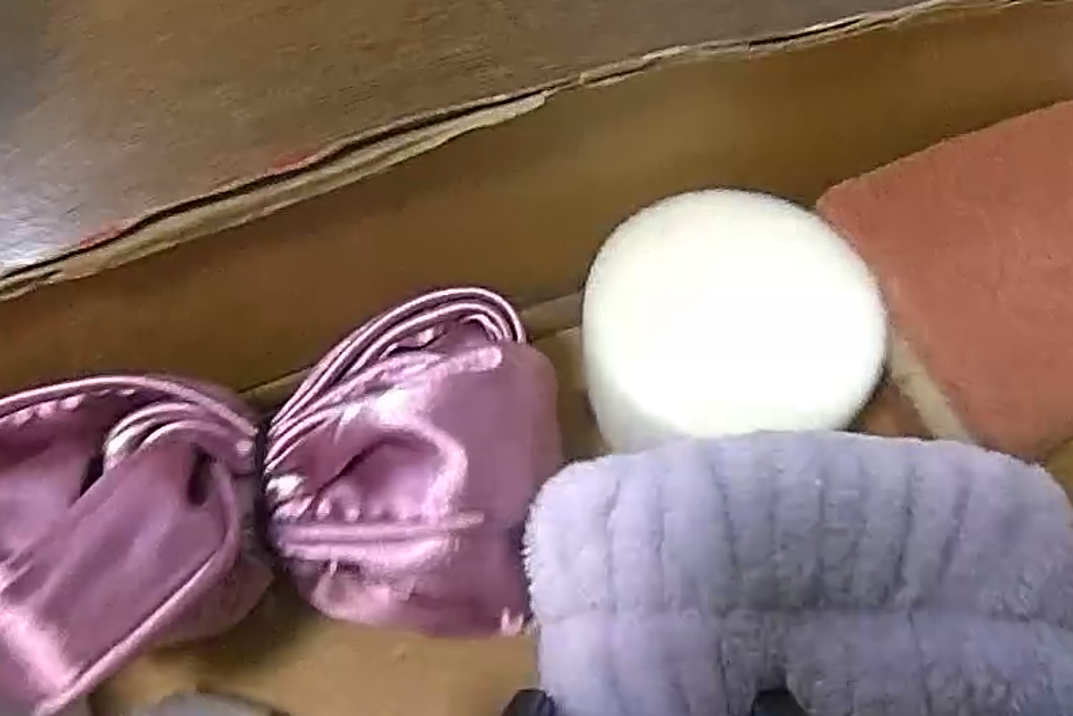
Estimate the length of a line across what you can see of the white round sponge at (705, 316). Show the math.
Physical size: about 5.9 cm
Edge pixels: (582, 330), (880, 297)
Apparent size = sqrt((880 - 582)^2 + (330 - 297)^2) = 300 px
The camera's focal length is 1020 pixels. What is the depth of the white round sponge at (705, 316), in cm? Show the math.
Depth = focal length * physical size / apparent size = 1020 * 5.9 / 300 = 20.1 cm
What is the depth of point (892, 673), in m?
0.148
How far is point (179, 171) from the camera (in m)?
0.232
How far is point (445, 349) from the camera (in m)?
0.166
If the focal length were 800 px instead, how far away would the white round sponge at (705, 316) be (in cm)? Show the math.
Depth = focal length * physical size / apparent size = 800 * 5.9 / 300 = 15.7 cm
